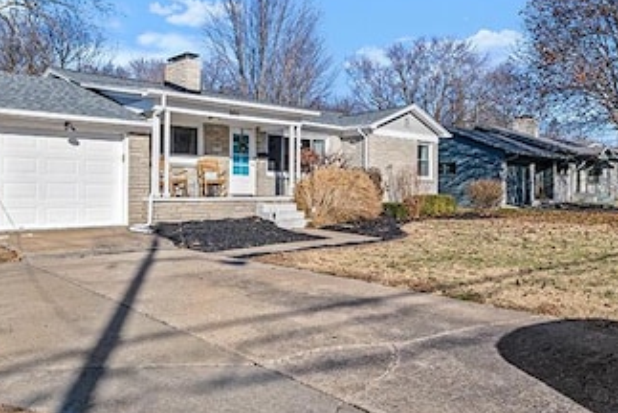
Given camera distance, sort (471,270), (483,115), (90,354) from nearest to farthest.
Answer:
1. (90,354)
2. (471,270)
3. (483,115)

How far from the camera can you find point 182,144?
1648 cm

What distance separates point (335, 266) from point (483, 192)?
1697 centimetres

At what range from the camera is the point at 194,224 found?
13454 millimetres

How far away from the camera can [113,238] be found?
11.7 meters

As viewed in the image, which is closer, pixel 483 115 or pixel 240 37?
pixel 240 37

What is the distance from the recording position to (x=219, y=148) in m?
17.3

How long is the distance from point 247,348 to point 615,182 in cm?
3824

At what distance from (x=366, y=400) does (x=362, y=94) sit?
149 ft

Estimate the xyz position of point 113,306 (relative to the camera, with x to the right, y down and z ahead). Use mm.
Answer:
(-2152, 1098, 6221)

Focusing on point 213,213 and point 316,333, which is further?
point 213,213

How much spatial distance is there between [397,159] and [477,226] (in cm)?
750

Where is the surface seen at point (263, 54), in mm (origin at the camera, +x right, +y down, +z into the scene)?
(-2701, -8802, 32864)

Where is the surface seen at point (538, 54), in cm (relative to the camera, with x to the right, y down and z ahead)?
(725, -485, 1856)

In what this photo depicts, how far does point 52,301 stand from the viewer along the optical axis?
6437 mm

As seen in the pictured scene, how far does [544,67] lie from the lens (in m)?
18.5

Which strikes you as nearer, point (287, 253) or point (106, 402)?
point (106, 402)

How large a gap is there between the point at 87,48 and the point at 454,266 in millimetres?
30361

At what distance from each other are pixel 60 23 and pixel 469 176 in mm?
18787

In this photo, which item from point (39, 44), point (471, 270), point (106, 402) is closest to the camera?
point (106, 402)

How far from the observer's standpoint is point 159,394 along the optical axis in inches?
146

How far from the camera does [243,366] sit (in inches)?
171

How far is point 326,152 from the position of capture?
2181 centimetres
